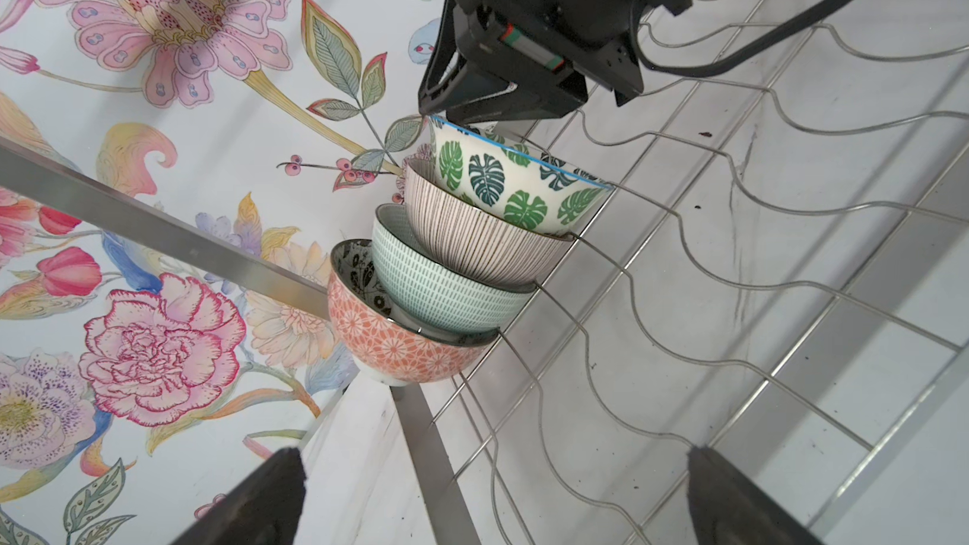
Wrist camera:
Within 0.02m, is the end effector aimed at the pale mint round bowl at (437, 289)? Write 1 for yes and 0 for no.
0
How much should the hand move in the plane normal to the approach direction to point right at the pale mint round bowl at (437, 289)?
Left 0.028m and down 0.026m.
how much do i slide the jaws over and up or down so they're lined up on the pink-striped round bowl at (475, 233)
Left 0.008m and up 0.000m.
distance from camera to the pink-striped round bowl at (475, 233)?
~0.209m.
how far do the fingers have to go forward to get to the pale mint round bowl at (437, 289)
~0.119m.
